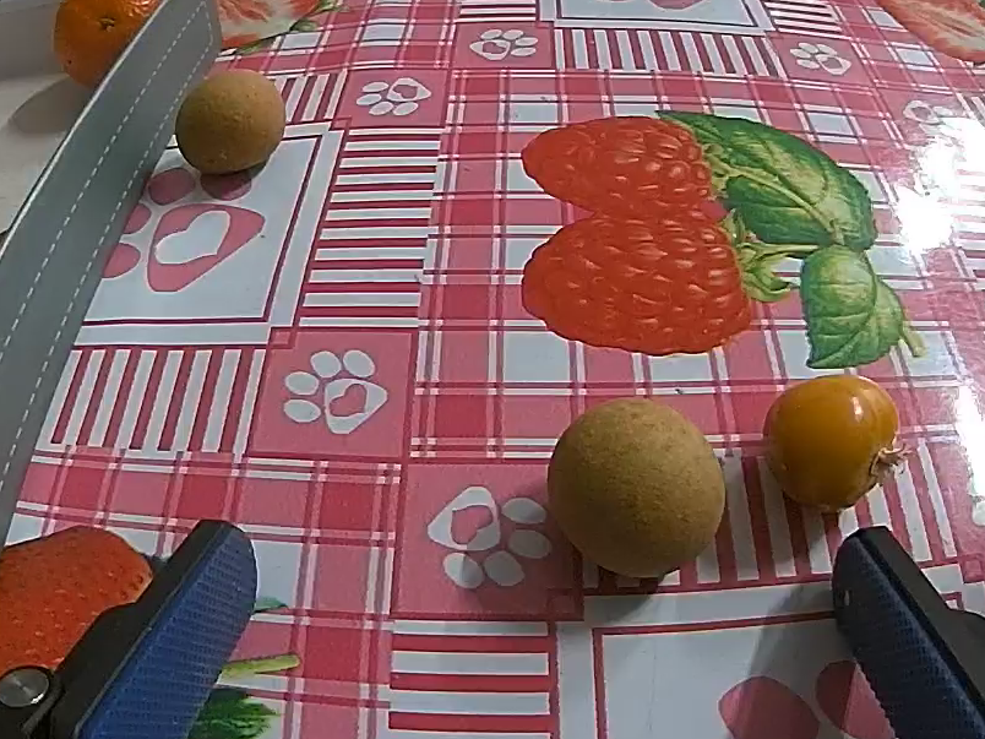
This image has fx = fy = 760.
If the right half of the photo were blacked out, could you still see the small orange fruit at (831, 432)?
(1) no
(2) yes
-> (1) no
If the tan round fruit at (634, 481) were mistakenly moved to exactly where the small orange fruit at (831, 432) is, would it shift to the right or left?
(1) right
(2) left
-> (1) right
